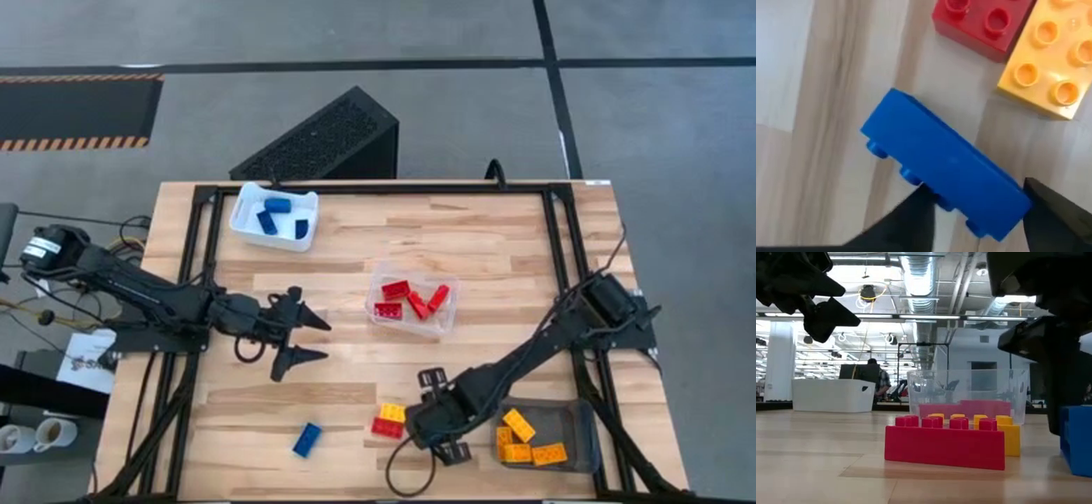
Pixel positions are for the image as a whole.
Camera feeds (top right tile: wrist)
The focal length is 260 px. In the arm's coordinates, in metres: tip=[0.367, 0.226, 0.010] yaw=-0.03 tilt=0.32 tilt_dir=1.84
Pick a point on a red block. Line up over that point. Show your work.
Red block: at (982, 20)
Where the gripper would land: (974, 191)
Error right in the picture ≈ 0.003 m
Error up in the picture ≈ 0.065 m
Picture right, in the arm's axes = (cos(yaw), sin(yaw)) = (cos(-0.03), sin(-0.03)) = (1.000, -0.030)
Picture up, in the arm's axes = (-sin(yaw), cos(yaw)) = (0.030, 1.000)
Move = error right * picture right + error up * picture up = 0.003 * (1.000, -0.030) + 0.065 * (0.030, 1.000) = (0.005, 0.065) m
Goal = tip + move = (0.367, 0.226) + (0.005, 0.065) = (0.372, 0.291) m
Distance to move = sqrt(0.005^2 + 0.065^2) = 0.065 m
Lined up already (within 0.02 m)? 0.065 >= 0.02, so no
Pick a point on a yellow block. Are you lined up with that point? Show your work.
Yellow block: at (1067, 53)
Where the gripper would land: (974, 191)
Error right in the picture ≈ 0.033 m
Error up in the picture ≈ 0.052 m
Picture right, in the arm's axes = (cos(yaw), sin(yaw)) = (cos(-0.03), sin(-0.03)) = (1.000, -0.030)
Picture up, in the arm's axes = (-sin(yaw), cos(yaw)) = (0.030, 1.000)
Move = error right * picture right + error up * picture up = 0.033 * (1.000, -0.030) + 0.052 * (0.030, 1.000) = (0.035, 0.051) m
Goal = tip + move = (0.367, 0.226) + (0.035, 0.051) = (0.402, 0.277) m
Distance to move = sqrt(0.035^2 + 0.051^2) = 0.062 m
Lined up (within 0.02 m)? 0.062 >= 0.02, so no
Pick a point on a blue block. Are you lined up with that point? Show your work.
Blue block: at (937, 174)
Where the gripper would land: (974, 191)
Error right in the picture ≈ -0.012 m
Error up in the picture ≈ 0.010 m
Picture right, in the arm's axes = (cos(yaw), sin(yaw)) = (cos(-0.03), sin(-0.03)) = (1.000, -0.030)
Picture up, in the arm's axes = (-sin(yaw), cos(yaw)) = (0.030, 1.000)
Move = error right * picture right + error up * picture up = -0.012 * (1.000, -0.030) + 0.010 * (0.030, 1.000) = (-0.012, 0.010) m
Goal = tip + move = (0.367, 0.226) + (-0.012, 0.010) = (0.355, 0.236) m
Distance to move = sqrt((-0.012)^2 + 0.010^2) = 0.016 m
Lined up (within 0.02 m)? 0.016 < 0.02, so yes
